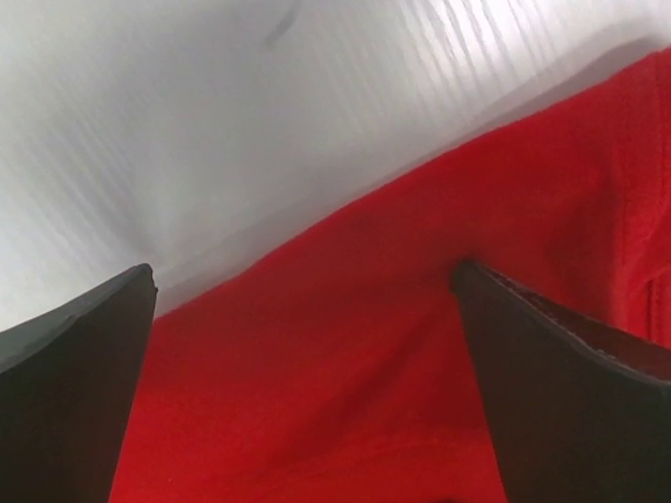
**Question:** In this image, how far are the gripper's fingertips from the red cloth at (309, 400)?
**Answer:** 0.042 m

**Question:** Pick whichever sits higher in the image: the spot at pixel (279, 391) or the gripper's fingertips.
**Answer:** the gripper's fingertips

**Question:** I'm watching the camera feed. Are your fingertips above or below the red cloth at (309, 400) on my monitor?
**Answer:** above

